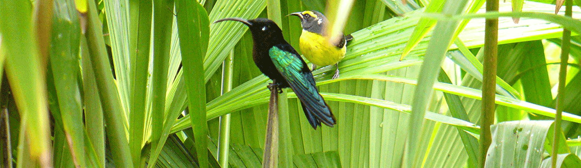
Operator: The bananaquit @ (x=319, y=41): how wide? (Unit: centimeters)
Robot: Approx. 4.3 centimeters
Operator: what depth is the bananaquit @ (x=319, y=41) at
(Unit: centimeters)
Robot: Approx. 44.7 centimeters
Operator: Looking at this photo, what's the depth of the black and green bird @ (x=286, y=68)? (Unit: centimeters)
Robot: Approx. 36.6 centimeters
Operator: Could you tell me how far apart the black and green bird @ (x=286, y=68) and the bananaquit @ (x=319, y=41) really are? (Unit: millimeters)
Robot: Approx. 89 millimeters
